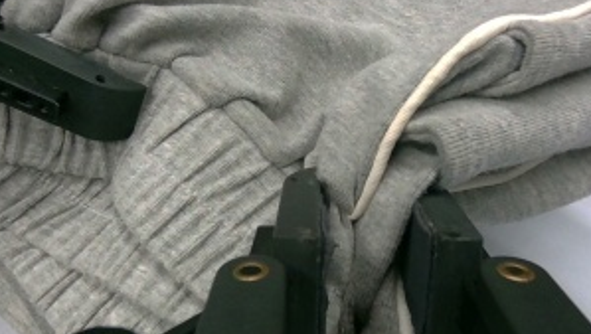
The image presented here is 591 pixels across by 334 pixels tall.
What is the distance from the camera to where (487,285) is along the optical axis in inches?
2.36

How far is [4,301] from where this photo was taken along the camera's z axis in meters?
0.142

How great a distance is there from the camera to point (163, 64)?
0.385 feet

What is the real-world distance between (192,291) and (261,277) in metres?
0.042

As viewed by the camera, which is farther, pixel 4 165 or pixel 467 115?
pixel 4 165

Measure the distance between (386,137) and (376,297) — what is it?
1.22 inches

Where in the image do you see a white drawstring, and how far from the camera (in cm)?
(459, 54), 7.6 cm

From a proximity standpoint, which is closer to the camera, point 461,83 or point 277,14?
point 461,83

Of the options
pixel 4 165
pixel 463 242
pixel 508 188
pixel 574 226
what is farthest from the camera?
pixel 574 226

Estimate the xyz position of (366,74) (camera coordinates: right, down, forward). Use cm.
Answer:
(1.5, -1.9, 9.0)

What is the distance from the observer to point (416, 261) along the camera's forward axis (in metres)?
0.074

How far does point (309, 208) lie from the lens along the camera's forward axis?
7.8cm

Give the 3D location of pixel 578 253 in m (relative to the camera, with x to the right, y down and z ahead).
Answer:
(0.111, 0.034, 0.160)

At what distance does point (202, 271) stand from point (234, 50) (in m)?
0.057

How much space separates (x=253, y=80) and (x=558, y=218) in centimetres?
13.9

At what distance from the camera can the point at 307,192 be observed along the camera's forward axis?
0.084 m

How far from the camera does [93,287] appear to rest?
0.108 meters

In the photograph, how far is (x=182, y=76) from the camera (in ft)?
0.375

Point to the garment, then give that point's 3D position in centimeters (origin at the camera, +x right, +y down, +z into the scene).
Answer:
[232, 32], at (-1.6, -3.5, 11.4)
